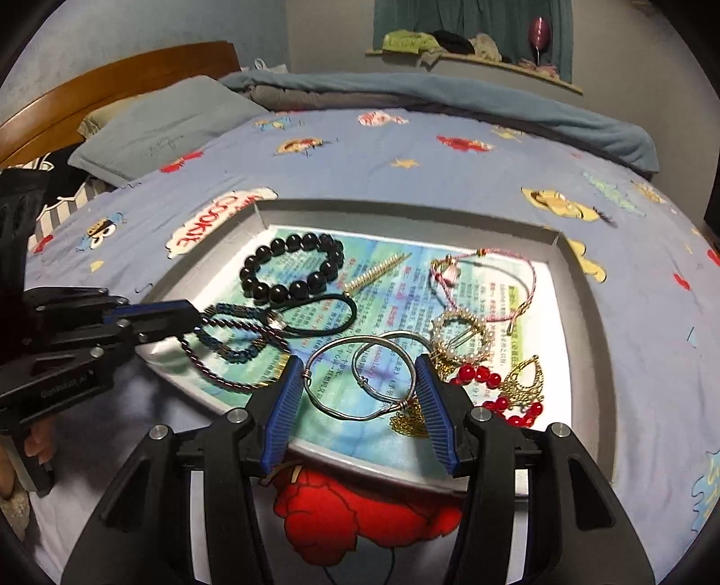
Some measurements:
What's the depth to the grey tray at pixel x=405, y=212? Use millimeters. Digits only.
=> 221
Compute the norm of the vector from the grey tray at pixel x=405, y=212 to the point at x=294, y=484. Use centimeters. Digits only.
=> 21
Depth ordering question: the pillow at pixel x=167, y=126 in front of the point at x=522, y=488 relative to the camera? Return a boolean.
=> False
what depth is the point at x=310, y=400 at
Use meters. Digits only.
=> 0.14
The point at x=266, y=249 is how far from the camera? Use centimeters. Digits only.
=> 23
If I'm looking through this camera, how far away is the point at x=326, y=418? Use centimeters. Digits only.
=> 13
